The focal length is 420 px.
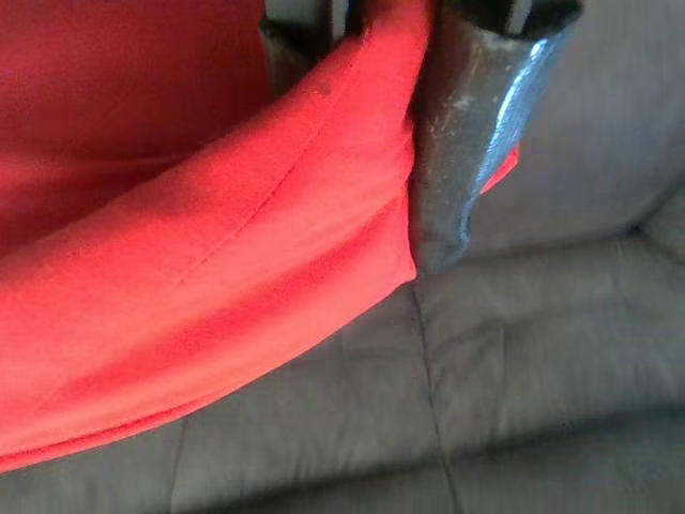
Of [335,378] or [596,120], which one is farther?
[335,378]

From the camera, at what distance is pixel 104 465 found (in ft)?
2.136

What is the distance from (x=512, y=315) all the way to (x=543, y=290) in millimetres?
71

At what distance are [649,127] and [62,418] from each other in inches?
25.38

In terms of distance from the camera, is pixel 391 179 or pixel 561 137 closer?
pixel 391 179

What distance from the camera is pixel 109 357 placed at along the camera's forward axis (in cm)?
7.1

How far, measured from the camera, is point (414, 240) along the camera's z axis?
3.11 inches

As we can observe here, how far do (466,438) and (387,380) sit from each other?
0.164 metres

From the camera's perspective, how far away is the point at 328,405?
704mm

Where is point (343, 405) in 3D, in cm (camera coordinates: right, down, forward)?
(-0.1, 24.1, 70.8)

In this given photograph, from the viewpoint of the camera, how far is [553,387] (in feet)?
2.353

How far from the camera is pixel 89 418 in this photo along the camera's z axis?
80mm

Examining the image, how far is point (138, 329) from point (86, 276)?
0.012 meters

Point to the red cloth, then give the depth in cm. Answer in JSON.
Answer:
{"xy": [215, 246], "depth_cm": 6.0}

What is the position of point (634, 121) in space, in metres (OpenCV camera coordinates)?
(0.352, -0.169, 0.504)

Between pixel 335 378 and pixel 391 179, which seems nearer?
pixel 391 179

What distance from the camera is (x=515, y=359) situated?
2.394ft

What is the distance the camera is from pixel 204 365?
3.06 inches
